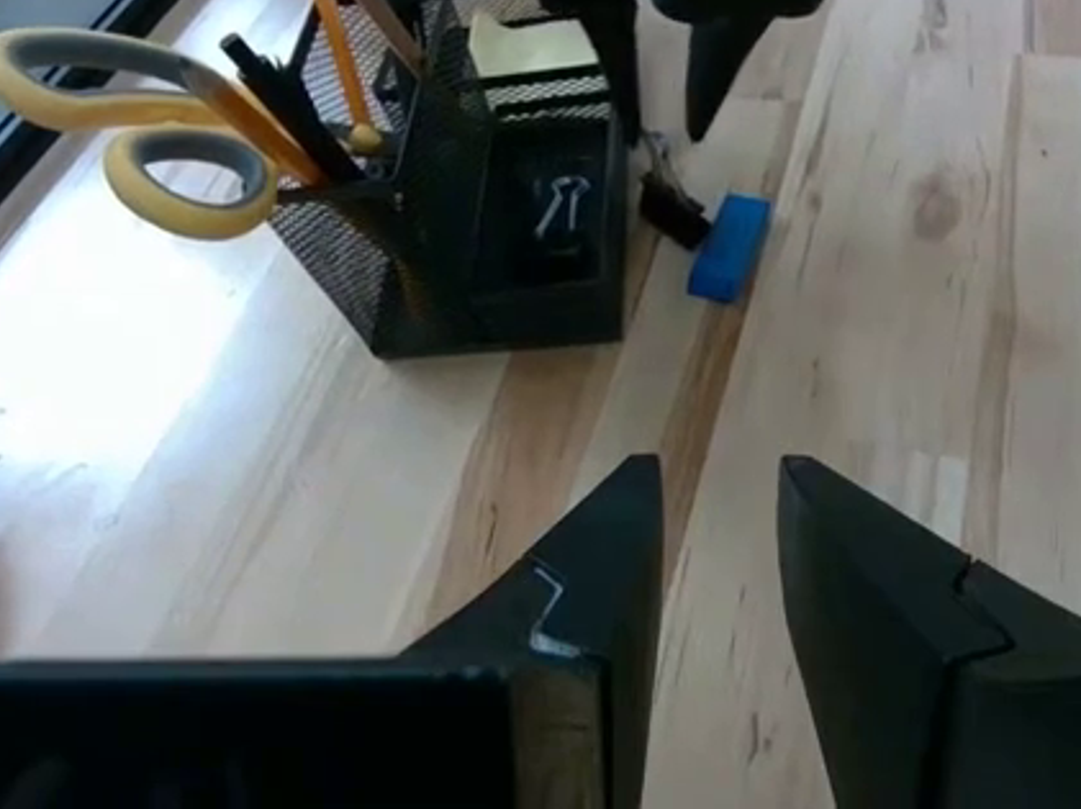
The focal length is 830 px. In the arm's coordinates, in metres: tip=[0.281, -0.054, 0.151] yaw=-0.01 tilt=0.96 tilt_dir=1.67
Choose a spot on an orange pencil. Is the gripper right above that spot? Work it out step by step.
Orange pencil: pixel (324, 11)
Spot straight below the gripper: (783, 733)
Error right in the image ~ -0.138 m
Error up in the image ~ 0.221 m
Image right, in the arm's axes = (cos(yaw), sin(yaw)) = (cos(-0.01), sin(-0.01)) = (1.000, -0.010)
Image up, in the arm's axes = (-sin(yaw), cos(yaw)) = (0.010, 1.000)
Move = error right * image right + error up * image up = -0.138 * (1.000, -0.010) + 0.221 * (0.010, 1.000) = (-0.136, 0.222) m
Goal = tip + move = (0.281, -0.054) + (-0.136, 0.222) = (0.145, 0.168) m
Length of the move = sqrt((-0.136)**2 + 0.222**2) = 0.260 m
Lined up (within 0.02 m)? 0.260 >= 0.02, so no
